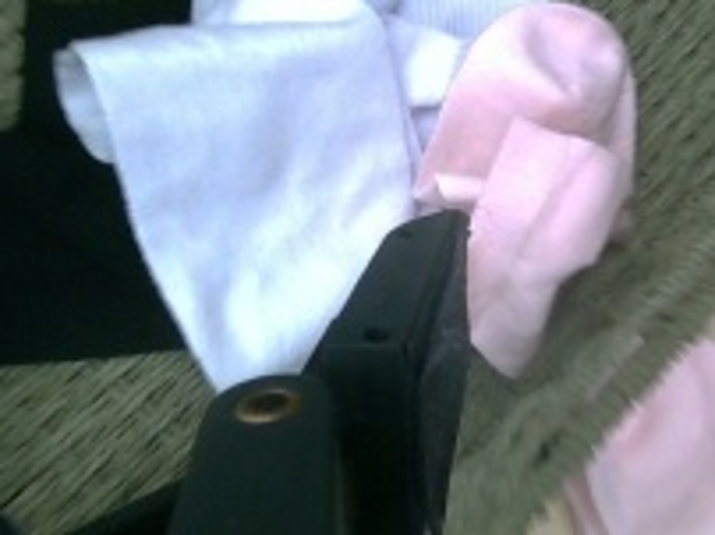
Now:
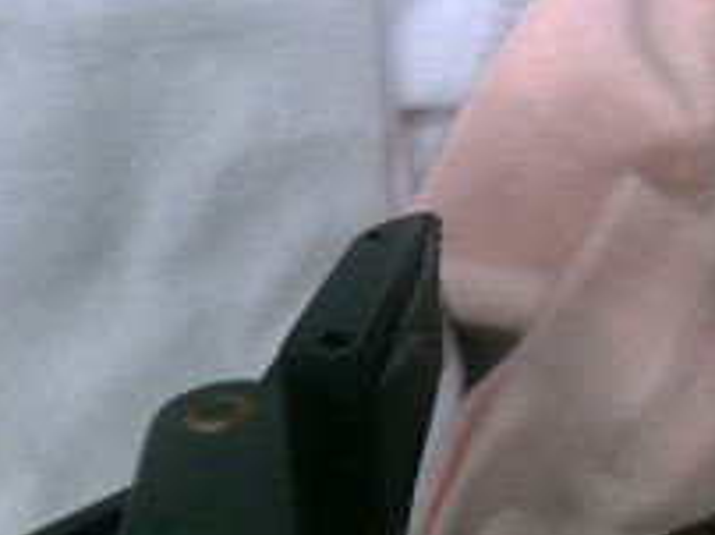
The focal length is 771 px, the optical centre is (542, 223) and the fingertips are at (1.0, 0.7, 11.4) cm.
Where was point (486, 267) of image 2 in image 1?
[458, 177]
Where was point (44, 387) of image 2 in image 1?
[256, 237]
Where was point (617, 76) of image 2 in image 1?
[524, 77]
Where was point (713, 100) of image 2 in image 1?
[580, 85]
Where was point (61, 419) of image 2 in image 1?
[264, 251]
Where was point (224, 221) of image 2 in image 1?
[328, 162]
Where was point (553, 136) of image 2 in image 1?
[494, 112]
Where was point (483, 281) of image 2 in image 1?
[460, 188]
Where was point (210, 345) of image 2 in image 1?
[326, 223]
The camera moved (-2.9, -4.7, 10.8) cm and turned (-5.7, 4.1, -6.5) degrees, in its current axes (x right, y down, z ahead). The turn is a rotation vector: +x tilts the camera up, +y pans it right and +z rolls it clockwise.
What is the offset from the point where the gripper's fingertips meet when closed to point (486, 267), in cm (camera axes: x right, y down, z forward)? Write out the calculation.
Match in image 1: (458, 177)
Lens distortion: small
Corrected for the turn = (458, 177) rotated by (5.7, -4.1, 6.5) degrees = (411, 86)
Disparity in y = 86 − 267 = -181 px
Pixels from centre = 86 − 223 = -137 px
Depth = (focal length × move down − pixels from centre × move ahead) / disparity = (771 × (-4.7) − (-137) × 10.8) / (-181) = (-3623.7 − (-1479.6)) / (-181) = -2144.1 / (-181) = 11.8 cm
Right of the camera = (x − centre x) × depth / focal length = (486 − 542) × 11.8 / 771 = -0.9 cm
Down from the camera = (y − centre y) × depth / focal length = (267 − 223) × 11.8 / 771 = 0.7 cm
Offset = (right, down, depth) − fingertips = (-0.9, 0.7, 11.8) − (1.0, 0.7, 11.4) = (-1.9, 0.0, 0.4) cm
Between the fingers? yes
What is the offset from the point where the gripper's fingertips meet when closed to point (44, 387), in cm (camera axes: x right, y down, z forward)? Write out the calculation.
Match in image 1: (256, 237)
Lens distortion: small
Corrected for the turn = (256, 237) rotated by (5.7, -4.1, 6.5) degrees = (194, 123)
Disparity in y = 123 − 387 = -264 px
Pixels from centre = 123 − 223 = -100 px
Depth = (focal length × move down − pixels from centre × move ahead) / disparity = (771 × (-4.7) − (-100) × 10.8) / (-264) = (-3623.7 − (-1080)) / (-264) = -2543.7 / (-264) = 9.6 cm
Right of the camera = (x − centre x) × depth / focal length = (44 − 542) × 9.6 / 771 = -6.2 cm
Down from the camera = (y − centre y) × depth / focal length = (387 − 223) × 9.6 / 771 = 2.0 cm
Offset = (right, down, depth) − fingertips = (-6.2, 2.0, 9.6) − (1.0, 0.7, 11.4) = (-7.2, 1.3, -1.8) cm
Between the fingers? no
